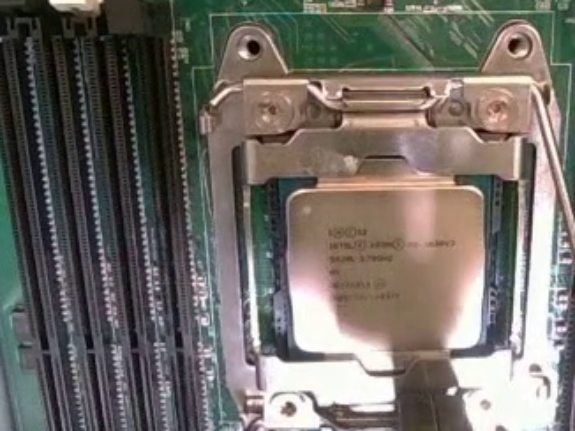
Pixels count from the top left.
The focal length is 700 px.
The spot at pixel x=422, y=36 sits 0.14 m from the camera.
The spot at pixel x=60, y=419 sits 0.18 m from the camera.
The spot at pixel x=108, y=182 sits 0.16 m from the camera.
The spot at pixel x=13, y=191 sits 0.16 m from the camera.
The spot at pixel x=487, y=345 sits 0.16 m from the camera.
